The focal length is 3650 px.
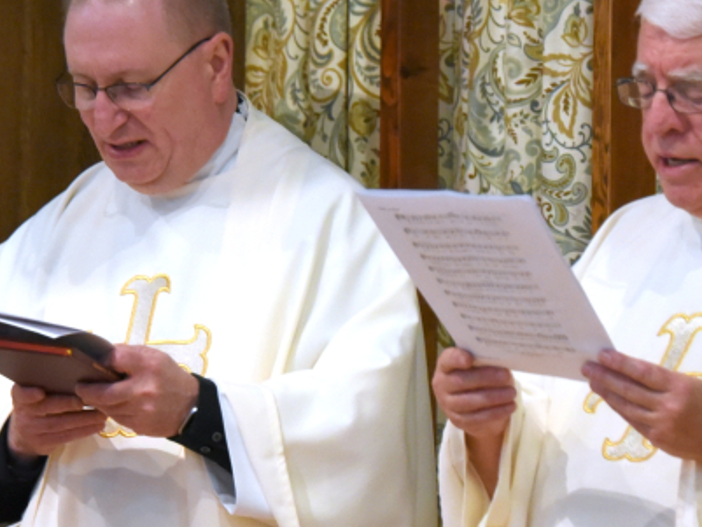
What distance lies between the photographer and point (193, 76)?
6483 millimetres

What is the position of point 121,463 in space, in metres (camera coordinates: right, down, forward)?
(-0.39, 0.34, 6.18)

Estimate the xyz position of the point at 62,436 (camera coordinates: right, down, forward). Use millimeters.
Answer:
(-463, 278, 5841)

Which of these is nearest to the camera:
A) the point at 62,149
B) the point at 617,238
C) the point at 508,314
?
the point at 508,314

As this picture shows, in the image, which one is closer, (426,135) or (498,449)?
(498,449)

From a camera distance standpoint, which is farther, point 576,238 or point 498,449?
point 576,238

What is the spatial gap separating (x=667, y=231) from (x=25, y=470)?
1188 millimetres

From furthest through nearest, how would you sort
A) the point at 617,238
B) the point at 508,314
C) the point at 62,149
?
the point at 62,149 → the point at 617,238 → the point at 508,314

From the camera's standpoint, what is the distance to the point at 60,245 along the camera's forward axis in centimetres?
680

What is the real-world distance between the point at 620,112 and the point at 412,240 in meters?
2.94

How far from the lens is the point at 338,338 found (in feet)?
20.4

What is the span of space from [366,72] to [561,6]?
19.1 inches

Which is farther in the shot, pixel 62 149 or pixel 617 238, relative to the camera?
pixel 62 149

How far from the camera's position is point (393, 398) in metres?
6.14

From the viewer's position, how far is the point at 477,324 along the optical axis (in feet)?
16.8

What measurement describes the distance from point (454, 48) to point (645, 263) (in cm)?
271

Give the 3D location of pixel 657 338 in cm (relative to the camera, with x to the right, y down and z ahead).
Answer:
(47, 12, 565)

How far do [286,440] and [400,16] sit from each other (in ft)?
8.23

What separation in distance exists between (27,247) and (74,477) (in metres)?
0.76

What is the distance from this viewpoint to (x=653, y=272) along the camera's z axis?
19.2 ft

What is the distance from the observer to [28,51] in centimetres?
746

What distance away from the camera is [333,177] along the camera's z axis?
21.7ft

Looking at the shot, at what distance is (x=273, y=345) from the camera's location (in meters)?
6.25
